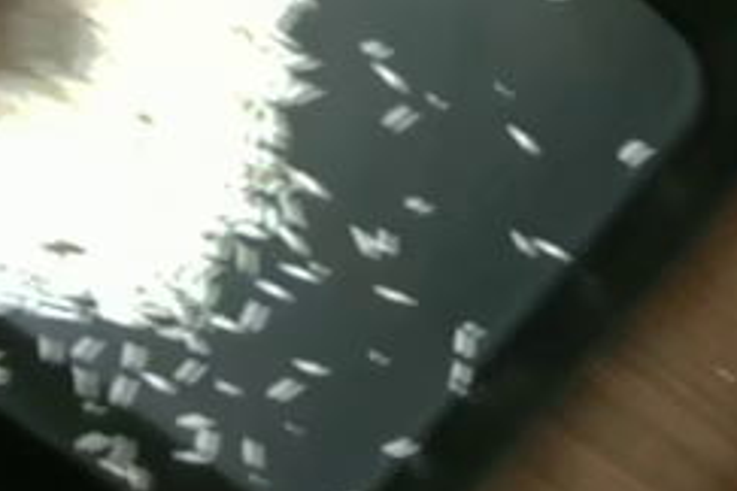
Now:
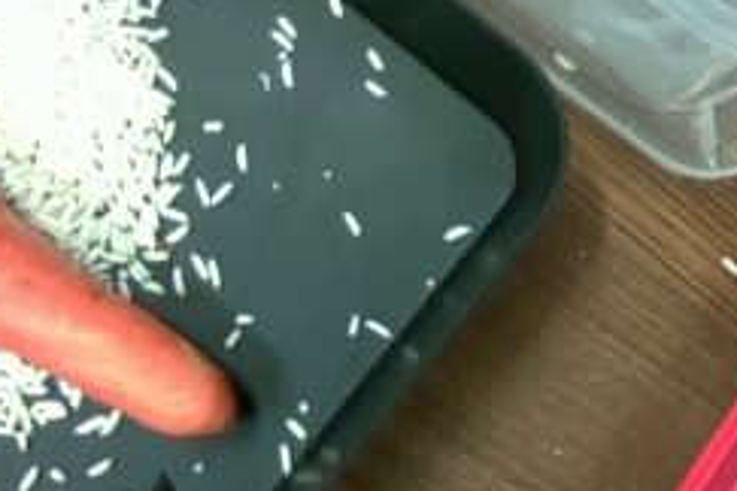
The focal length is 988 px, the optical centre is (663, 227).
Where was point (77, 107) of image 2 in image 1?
[232, 0]
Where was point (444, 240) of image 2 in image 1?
[617, 159]
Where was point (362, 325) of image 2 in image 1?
[533, 245]
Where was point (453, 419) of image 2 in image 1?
[621, 340]
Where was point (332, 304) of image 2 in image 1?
[502, 221]
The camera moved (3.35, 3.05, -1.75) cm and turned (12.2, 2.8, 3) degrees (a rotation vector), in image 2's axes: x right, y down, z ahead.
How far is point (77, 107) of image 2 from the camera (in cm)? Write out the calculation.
In image 1: (232, 0)
Lens distortion: small
Without the rotation = (232, 0) rotated by (-12.2, -2.8, -3) degrees = (178, 235)
Shift in y = 235 − 107 = 128 px
Pixels from centre = 235 − 227 = 8 px
Depth = (focal length × move down − pixels from centre × move ahead) ÷ shift = (988 × 3.05 − 8 × (-1.75)) ÷ 128 = (3013.4 − (-14)) ÷ 128 = 3027.4 ÷ 128 = 23.7 cm
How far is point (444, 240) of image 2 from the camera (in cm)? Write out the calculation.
In image 1: (617, 159)
Lens distortion: small
Without the rotation = (617, 159) rotated by (-12.2, -2.8, -3) degrees = (570, 374)
Shift in y = 374 − 240 = 134 px
Pixels from centre = 374 − 227 = 147 px
Depth = (focal length × move down − pixels from centre × move ahead) ÷ shift = (988 × 3.05 − 147 × (-1.75)) ÷ 134 = (3013.4 − (-257.25)) ÷ 134 = 3270.65 ÷ 134 = 24.4 cm
